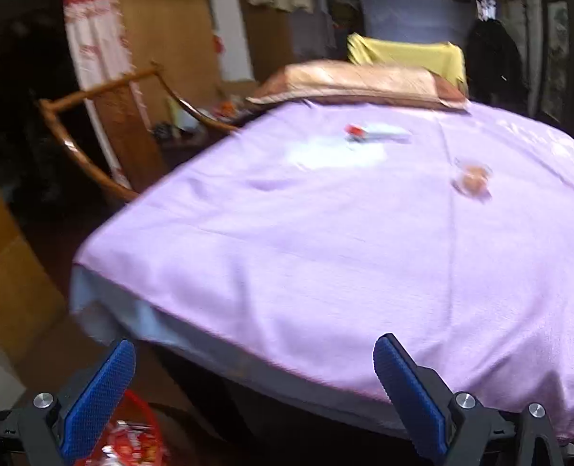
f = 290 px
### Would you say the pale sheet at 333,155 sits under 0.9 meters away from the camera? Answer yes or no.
Yes.

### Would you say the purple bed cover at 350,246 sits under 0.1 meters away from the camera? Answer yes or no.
No.

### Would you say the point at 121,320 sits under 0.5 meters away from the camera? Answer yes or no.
Yes.

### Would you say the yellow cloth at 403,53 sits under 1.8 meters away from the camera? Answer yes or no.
Yes.

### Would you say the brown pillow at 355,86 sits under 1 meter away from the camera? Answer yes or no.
Yes.

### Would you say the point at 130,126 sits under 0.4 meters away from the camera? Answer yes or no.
No.

